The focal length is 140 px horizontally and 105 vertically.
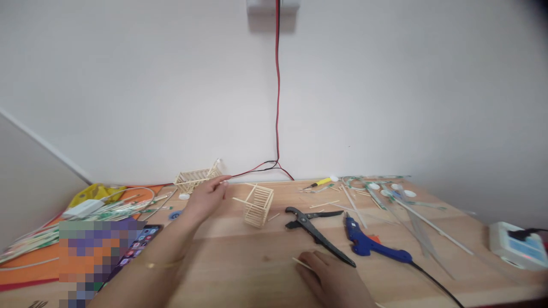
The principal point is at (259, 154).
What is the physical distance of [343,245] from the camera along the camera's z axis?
0.325m

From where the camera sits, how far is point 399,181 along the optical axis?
1.750 feet

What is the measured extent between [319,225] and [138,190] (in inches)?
23.90

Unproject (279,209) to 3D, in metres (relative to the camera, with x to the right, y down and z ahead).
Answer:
(0.061, 0.228, 0.422)

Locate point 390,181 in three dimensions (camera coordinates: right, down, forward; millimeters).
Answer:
(505, 142, 526)

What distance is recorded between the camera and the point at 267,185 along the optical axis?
20.48 inches

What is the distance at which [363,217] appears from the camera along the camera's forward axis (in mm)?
394

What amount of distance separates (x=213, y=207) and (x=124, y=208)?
1.193 feet

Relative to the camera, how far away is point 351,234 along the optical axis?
0.336 metres

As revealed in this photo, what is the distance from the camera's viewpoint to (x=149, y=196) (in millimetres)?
460

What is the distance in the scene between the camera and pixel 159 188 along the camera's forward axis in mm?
497

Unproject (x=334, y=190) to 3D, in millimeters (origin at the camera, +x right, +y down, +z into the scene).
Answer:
(272, 177, 494)

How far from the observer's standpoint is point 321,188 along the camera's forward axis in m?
0.503

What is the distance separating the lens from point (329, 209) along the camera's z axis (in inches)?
16.47

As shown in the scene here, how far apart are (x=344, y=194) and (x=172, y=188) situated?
0.617m

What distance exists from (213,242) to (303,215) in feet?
0.807

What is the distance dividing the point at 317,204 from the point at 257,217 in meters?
0.220
